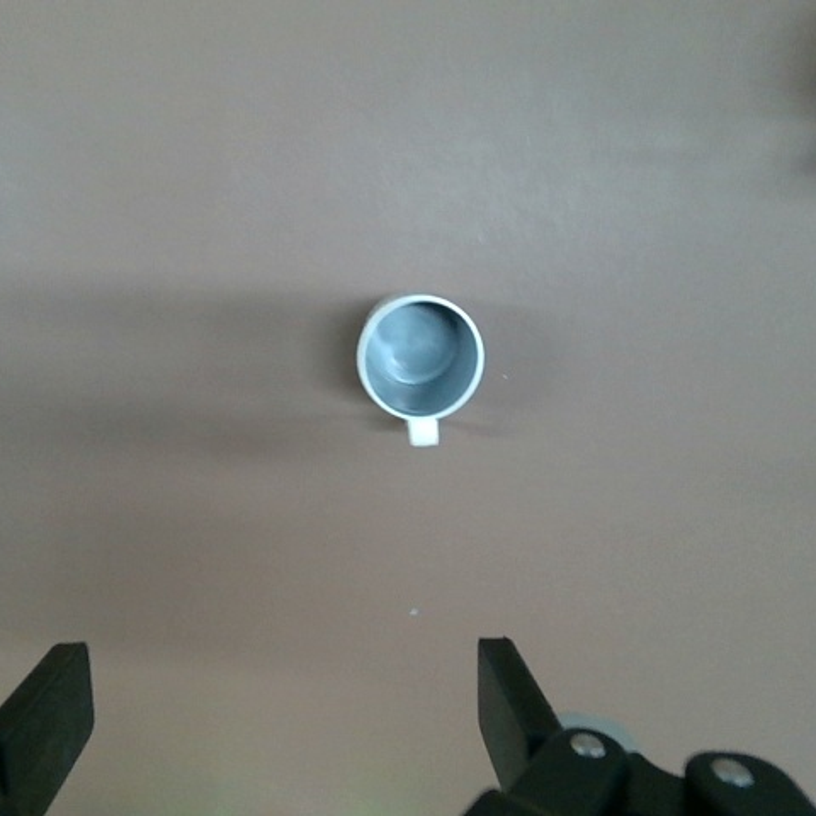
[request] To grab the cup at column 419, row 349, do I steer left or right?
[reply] Right
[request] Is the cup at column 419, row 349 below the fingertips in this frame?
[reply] No
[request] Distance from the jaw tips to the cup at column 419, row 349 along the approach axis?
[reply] 38.1 centimetres
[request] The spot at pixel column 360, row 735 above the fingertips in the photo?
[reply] No
